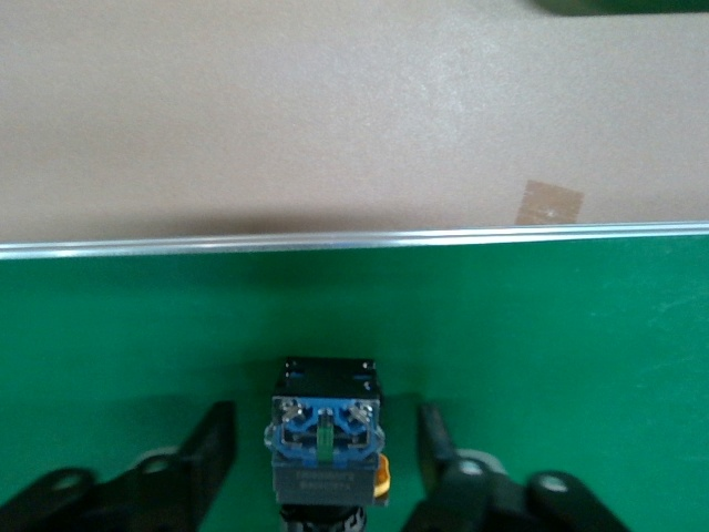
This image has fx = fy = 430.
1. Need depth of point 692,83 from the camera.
It's 19.6 cm away.
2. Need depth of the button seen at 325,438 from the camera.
It's 12.8 cm away.
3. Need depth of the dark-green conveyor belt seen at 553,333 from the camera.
It's 15.1 cm away.
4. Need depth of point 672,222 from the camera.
It's 21.1 cm away.
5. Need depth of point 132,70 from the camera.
It's 19.3 cm away.
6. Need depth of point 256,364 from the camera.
It's 15.2 cm away.
